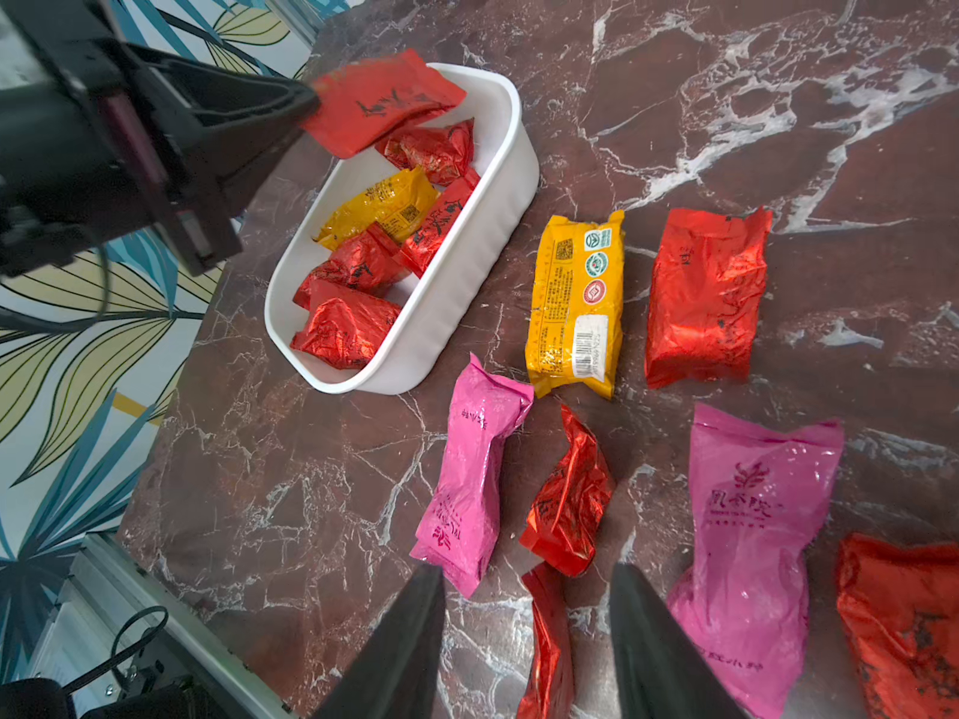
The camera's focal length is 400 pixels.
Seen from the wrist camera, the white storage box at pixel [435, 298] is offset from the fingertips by 6.3 cm to the left.
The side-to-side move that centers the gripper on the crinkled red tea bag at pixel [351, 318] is 13.2 cm to the left.
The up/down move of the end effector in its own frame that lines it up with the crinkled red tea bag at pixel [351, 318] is 2.6 cm down.
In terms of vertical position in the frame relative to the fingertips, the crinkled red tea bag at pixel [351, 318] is further up.
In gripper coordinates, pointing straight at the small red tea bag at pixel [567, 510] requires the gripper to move down.
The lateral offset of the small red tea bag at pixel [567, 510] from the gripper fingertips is 2.3 cm to the right.
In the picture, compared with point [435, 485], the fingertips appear lower.
